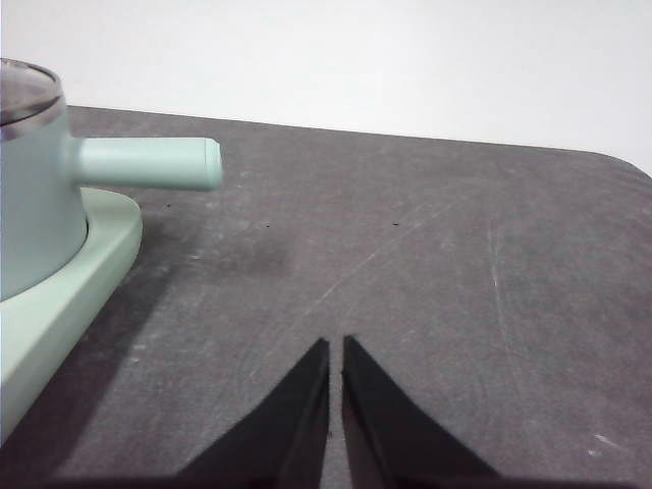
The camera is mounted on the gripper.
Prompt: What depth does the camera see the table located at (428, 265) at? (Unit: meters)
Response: 0.405

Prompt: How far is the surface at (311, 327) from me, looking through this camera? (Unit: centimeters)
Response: 32.2

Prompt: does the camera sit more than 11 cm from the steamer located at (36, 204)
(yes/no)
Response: yes

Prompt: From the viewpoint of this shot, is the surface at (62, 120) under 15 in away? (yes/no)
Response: yes

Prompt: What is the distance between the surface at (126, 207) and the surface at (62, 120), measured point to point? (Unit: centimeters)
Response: 8.9

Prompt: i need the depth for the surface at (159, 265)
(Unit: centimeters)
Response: 37.0

